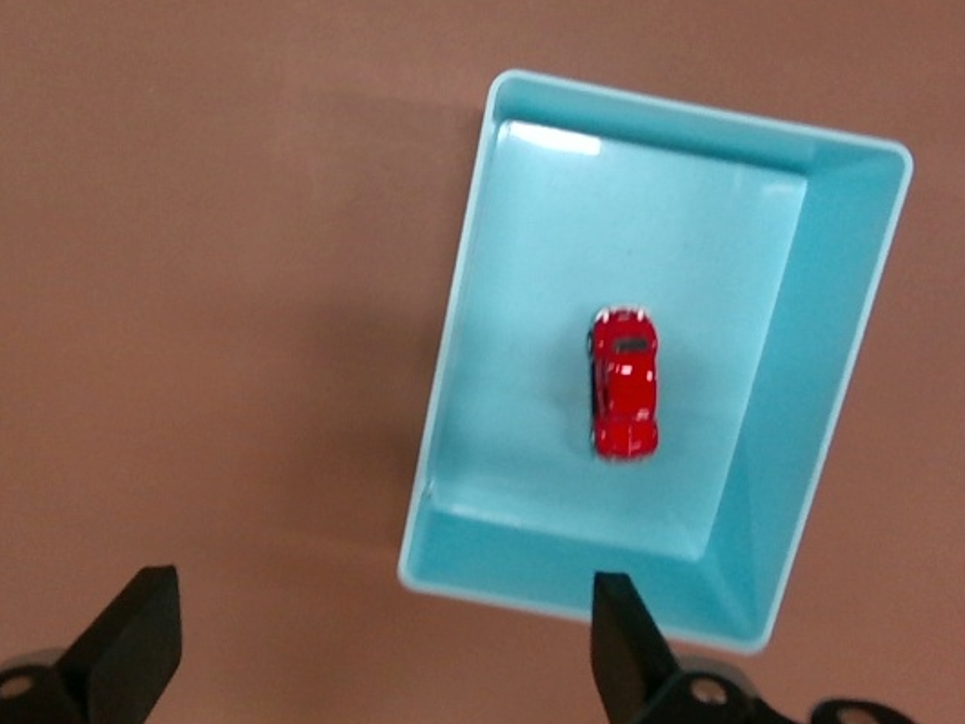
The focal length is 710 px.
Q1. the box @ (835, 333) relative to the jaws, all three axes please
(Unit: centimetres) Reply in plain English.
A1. To get to the box: 25.4 centimetres right, 2.9 centimetres up and 26.3 centimetres forward.

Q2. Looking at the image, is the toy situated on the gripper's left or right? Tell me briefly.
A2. I'm going with right.

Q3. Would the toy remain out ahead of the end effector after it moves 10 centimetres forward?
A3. Yes.

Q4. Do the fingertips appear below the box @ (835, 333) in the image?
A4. Yes.

